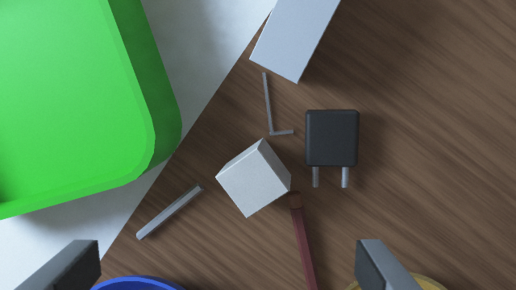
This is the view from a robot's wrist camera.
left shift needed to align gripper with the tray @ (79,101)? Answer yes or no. yes
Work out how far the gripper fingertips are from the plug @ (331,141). roughly 11.6 cm
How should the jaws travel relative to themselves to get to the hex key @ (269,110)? right: 1.8 cm, then up: 3.5 cm, then forward: 11.8 cm
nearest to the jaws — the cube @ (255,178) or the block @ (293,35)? the cube
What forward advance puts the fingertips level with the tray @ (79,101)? roughly 13.5 cm
